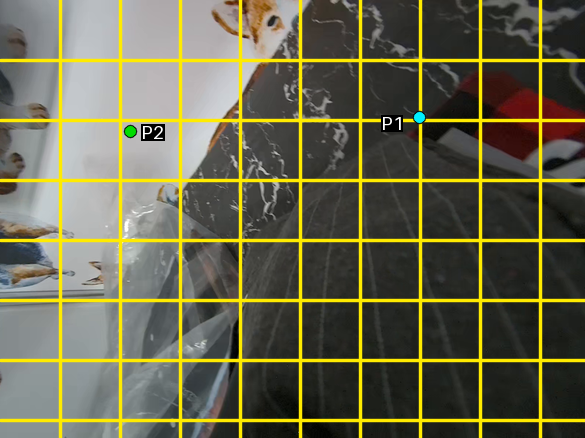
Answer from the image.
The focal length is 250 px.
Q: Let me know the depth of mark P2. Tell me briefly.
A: 16.8 in, roughly.
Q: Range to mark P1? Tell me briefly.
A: It's 9.6 in away.
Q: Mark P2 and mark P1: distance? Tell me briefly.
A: 18.1 in or so.
